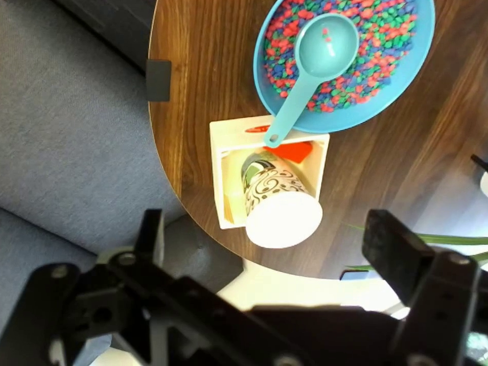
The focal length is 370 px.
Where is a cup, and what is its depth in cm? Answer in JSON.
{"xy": [283, 209], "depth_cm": 42.1}
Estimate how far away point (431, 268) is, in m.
0.109
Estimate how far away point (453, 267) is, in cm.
11.1
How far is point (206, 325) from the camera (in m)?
0.081
